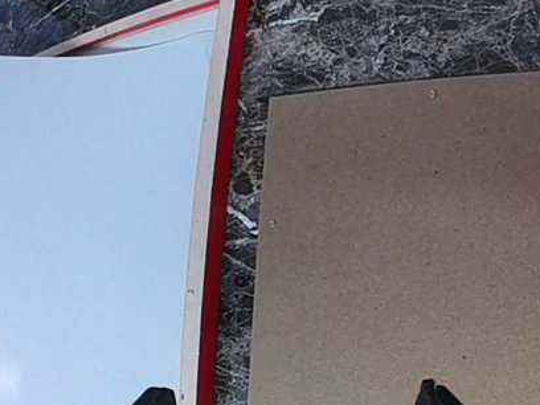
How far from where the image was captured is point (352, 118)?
287mm

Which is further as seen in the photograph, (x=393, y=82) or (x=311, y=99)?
(x=311, y=99)

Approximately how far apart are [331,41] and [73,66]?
0.784 feet

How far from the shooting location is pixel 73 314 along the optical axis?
366 mm

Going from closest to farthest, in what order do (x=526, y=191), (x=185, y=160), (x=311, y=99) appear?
(x=526, y=191) → (x=311, y=99) → (x=185, y=160)

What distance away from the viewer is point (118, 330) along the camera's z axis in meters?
0.349

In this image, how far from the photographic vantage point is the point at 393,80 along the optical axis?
28.2 centimetres

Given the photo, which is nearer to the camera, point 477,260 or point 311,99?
point 477,260

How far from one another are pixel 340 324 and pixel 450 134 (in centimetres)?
13.3

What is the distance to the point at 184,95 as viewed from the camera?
356 millimetres

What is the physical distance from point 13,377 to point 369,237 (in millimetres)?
355

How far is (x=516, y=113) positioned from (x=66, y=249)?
1.195ft

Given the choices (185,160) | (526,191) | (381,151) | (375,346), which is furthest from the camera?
(185,160)

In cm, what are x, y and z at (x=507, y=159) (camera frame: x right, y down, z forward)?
(13.7, -2.4, 23.7)

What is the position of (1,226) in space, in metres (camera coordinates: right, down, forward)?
(-0.247, 0.025, 0.369)

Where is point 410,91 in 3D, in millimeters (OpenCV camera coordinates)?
(89, -70, 271)

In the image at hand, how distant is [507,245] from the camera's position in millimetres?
228

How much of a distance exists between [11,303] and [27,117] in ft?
0.565

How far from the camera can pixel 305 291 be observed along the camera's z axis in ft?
0.928

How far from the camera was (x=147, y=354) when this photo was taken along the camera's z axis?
332mm

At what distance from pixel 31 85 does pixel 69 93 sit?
0.041 meters

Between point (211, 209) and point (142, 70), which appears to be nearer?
point (211, 209)

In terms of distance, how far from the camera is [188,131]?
1.140 feet
